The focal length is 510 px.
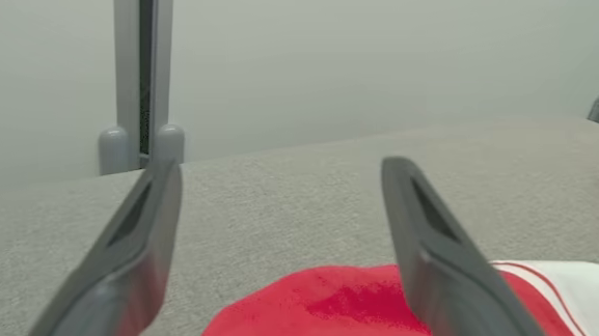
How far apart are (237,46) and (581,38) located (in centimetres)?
77.0

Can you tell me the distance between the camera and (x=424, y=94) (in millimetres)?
917

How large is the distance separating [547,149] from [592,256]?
0.617 ft

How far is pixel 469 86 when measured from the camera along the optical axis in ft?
3.166

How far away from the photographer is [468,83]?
0.956 metres

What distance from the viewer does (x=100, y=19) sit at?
23.43 inches

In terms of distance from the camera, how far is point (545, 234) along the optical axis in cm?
36.8

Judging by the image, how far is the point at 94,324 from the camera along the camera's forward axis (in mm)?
71

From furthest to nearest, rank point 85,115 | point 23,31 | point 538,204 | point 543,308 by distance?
point 85,115, point 23,31, point 538,204, point 543,308

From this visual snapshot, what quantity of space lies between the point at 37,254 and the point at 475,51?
0.826m

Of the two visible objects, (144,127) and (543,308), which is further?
(144,127)

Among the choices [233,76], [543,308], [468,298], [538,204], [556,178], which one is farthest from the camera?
[233,76]

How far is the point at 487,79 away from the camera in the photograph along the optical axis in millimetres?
975

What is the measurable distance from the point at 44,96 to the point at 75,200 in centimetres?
33.1

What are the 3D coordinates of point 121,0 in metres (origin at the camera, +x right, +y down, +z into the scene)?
(-0.214, -0.202, 0.599)

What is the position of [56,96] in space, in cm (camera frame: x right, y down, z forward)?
(-30.0, -8.8, 62.0)

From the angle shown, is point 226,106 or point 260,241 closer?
point 260,241

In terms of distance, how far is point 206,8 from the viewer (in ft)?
2.109

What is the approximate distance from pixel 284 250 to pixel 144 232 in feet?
0.762

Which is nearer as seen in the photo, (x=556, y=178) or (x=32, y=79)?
(x=556, y=178)

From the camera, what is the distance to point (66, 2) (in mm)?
567

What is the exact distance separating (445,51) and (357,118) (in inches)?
7.77

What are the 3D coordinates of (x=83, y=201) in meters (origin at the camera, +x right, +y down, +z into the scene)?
(-0.147, 0.023, 0.345)
